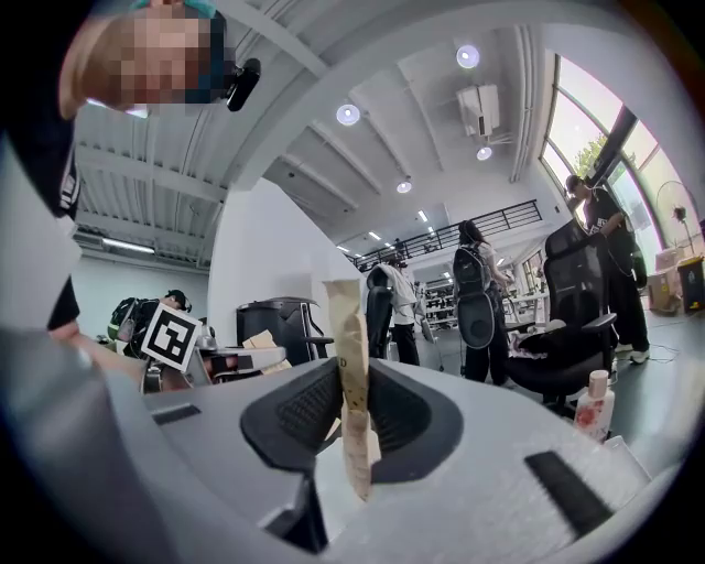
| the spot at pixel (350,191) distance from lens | 621 centimetres. |
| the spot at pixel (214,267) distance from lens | 123 centimetres. |
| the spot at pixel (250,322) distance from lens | 122 centimetres. |
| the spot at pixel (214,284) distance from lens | 121 centimetres. |
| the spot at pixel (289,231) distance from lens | 292 centimetres. |
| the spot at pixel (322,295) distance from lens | 224 centimetres. |
